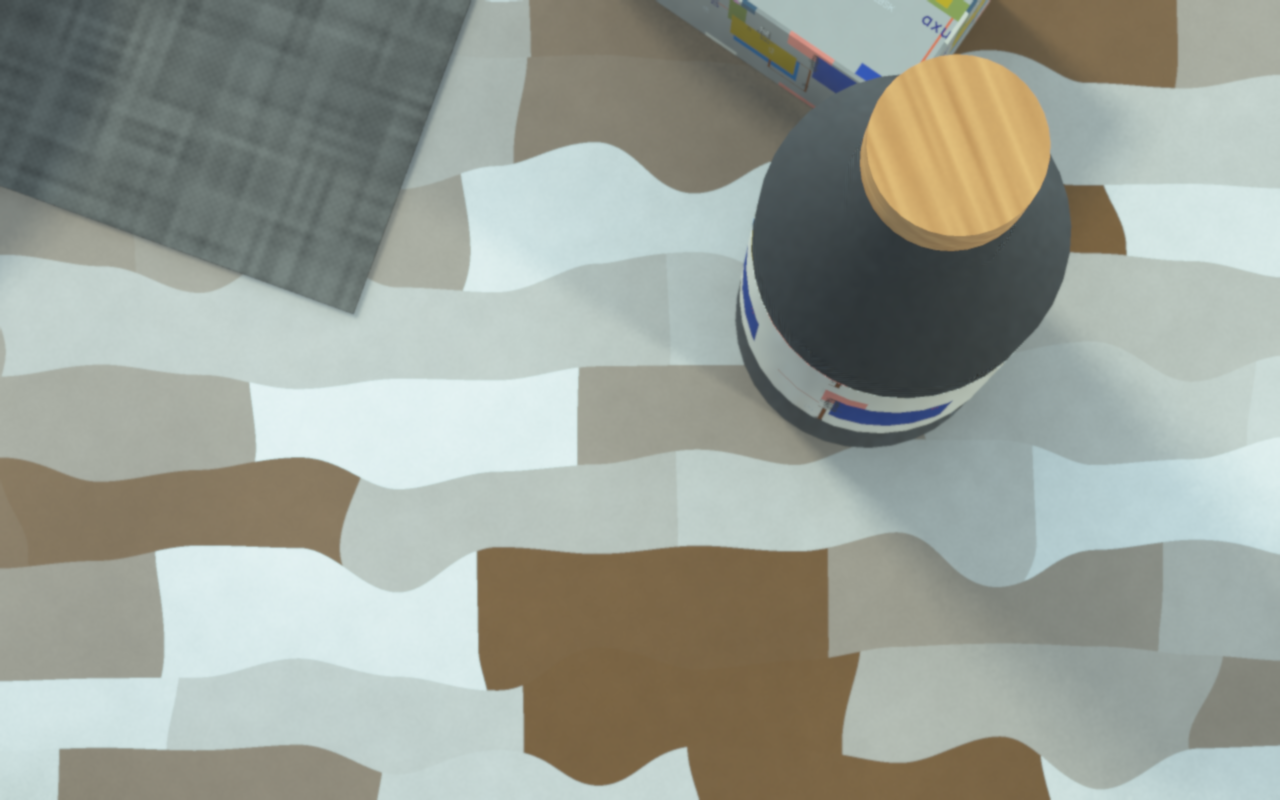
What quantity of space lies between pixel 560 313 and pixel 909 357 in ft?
0.546

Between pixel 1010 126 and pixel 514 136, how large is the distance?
0.823 feet

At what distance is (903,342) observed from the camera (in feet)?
2.085

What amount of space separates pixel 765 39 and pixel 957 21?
0.046m

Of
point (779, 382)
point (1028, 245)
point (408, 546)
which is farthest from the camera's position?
point (408, 546)

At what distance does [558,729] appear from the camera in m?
0.783

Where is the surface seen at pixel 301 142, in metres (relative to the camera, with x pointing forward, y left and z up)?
(0.794, 0.078, 0.059)

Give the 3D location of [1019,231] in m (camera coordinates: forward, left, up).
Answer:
(0.619, -0.068, 0.030)

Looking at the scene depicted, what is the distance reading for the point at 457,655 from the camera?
2.574 ft

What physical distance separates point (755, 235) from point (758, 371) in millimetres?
109

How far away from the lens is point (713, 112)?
79.7cm

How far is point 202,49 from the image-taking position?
31.35 inches

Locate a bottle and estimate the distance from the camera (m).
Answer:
(901,251), 0.592 m

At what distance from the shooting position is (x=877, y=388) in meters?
0.663

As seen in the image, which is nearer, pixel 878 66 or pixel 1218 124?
pixel 878 66

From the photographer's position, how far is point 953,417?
0.790 meters

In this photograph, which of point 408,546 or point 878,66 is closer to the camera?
point 878,66

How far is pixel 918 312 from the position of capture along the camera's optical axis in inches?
24.57
